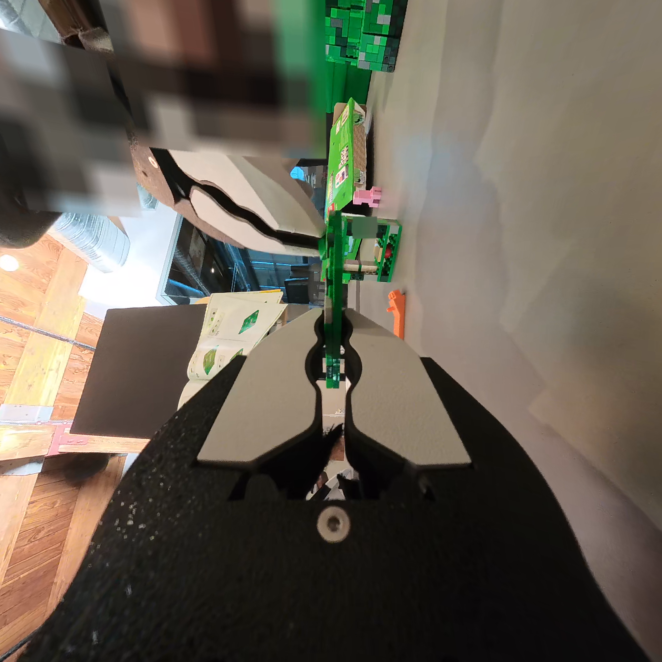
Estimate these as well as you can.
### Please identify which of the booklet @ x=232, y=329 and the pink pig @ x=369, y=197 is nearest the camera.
pink pig

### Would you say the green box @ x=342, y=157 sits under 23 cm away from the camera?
No

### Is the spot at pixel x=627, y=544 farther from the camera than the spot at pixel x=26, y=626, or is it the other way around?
spot at pixel x=26, y=626

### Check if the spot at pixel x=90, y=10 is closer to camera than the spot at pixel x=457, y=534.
No

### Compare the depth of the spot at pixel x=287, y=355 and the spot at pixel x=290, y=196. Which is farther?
spot at pixel x=290, y=196

